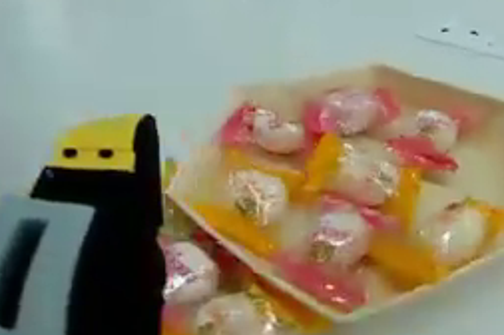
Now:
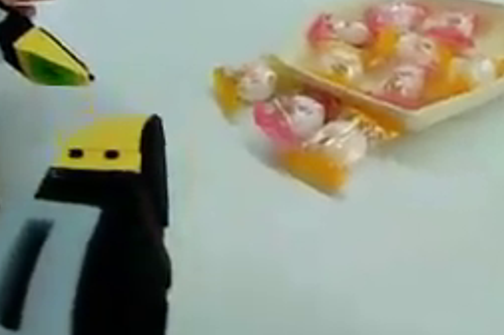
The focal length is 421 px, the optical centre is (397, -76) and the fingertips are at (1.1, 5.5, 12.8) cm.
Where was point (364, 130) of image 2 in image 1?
[270, 318]
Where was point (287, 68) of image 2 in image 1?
[175, 199]
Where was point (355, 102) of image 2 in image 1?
[262, 272]
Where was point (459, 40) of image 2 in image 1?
[433, 161]
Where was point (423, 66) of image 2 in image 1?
[375, 209]
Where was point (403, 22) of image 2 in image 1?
[357, 127]
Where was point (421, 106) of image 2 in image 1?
[362, 288]
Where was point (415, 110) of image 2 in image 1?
[356, 304]
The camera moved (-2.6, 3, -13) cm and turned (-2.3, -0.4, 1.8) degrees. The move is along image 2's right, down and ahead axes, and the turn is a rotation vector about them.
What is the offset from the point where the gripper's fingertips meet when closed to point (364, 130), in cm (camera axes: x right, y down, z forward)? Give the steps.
In image 1: (270, 318)
Lens distortion: too large to triangulate
Estimated depth ≈ 24.6 cm
Right of the camera ≈ -2.2 cm
Down from the camera ≈ 13.1 cm
From the fingertips = (right, down, depth) - fingertips = (-2.2, 13.1, 24.6) - (1.1, 5.5, 12.8) = (-3.3, 7.6, 11.8) cm
Is that point where the fingertips would close? no
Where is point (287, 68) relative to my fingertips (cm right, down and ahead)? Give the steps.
In image 1: (175, 199)
Lens distortion: too large to triangulate
Estimated depth ≈ 30.0 cm
Right of the camera ≈ -8.4 cm
Down from the camera ≈ 11.0 cm
From the fingertips = (right, down, depth) - fingertips = (-8.4, 11.0, 30.0) - (1.1, 5.5, 12.8) = (-9.5, 5.5, 17.2) cm
Is that point where the fingertips would close? no
